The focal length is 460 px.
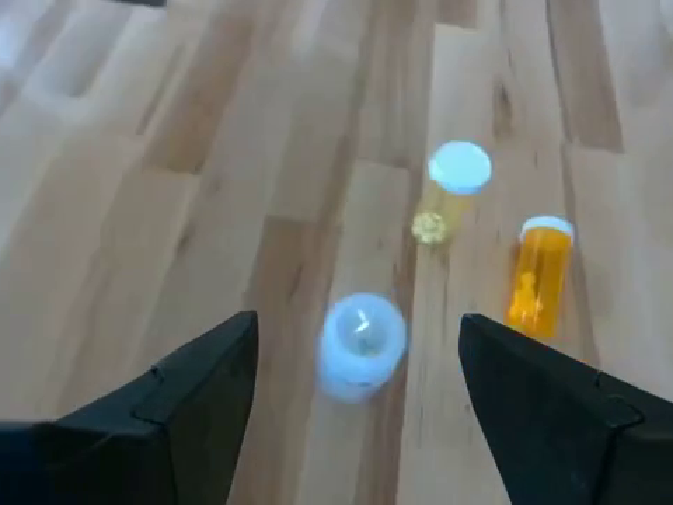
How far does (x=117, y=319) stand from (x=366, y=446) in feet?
0.459

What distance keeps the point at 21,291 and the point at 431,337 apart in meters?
0.215

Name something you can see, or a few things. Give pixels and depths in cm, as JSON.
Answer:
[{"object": "small white-capped bottle", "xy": [363, 345], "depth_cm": 17.3}, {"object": "yellowish capped bottle", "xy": [456, 178], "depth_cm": 20.7}]

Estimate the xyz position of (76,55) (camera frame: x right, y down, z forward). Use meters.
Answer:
(-0.180, -0.136, 0.308)

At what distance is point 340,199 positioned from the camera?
271 millimetres

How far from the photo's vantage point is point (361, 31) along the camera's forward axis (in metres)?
0.339

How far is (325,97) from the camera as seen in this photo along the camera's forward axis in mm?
307

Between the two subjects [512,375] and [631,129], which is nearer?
[512,375]

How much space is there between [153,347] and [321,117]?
0.175 m

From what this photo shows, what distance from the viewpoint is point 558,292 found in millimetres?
238

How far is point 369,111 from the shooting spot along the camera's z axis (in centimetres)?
30.4

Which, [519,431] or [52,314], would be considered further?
[52,314]

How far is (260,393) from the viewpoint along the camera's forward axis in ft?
0.718

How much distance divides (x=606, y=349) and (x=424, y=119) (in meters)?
0.175

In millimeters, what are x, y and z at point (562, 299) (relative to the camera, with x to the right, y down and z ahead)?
(125, 26, 253)

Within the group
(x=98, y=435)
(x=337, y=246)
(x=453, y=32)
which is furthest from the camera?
(x=453, y=32)

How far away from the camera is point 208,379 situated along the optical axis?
70 millimetres

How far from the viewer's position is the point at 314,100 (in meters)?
0.305
